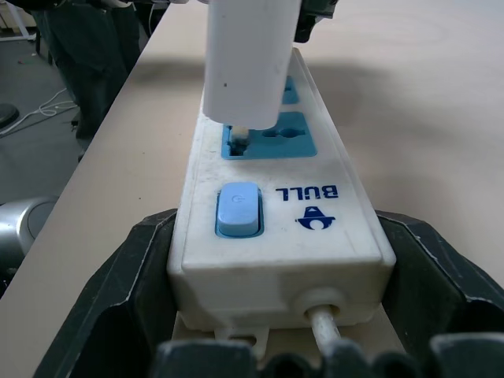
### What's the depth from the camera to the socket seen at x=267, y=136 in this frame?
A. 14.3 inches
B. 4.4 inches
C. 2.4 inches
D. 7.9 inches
B

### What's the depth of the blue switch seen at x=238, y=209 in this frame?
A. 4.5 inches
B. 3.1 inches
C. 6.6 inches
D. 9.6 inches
B

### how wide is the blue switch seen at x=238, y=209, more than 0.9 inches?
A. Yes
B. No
B

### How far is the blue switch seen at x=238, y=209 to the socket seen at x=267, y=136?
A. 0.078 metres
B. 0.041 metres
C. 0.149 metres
B

